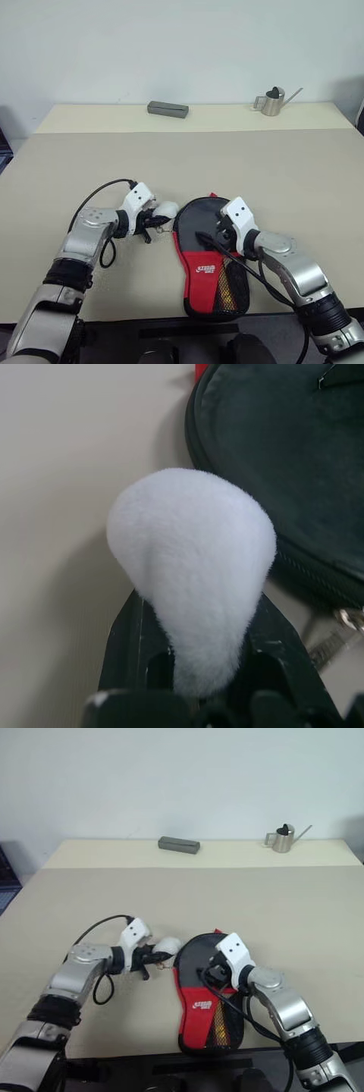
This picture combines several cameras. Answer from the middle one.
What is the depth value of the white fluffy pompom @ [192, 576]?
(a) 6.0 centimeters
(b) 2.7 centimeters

(a) 6.0 centimeters

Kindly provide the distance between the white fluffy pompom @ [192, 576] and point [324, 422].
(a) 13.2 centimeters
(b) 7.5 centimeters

(a) 13.2 centimeters

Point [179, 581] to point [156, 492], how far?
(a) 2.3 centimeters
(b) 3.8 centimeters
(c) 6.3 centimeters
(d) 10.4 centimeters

(a) 2.3 centimeters

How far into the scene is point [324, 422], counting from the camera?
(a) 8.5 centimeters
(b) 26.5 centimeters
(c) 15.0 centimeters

(c) 15.0 centimeters

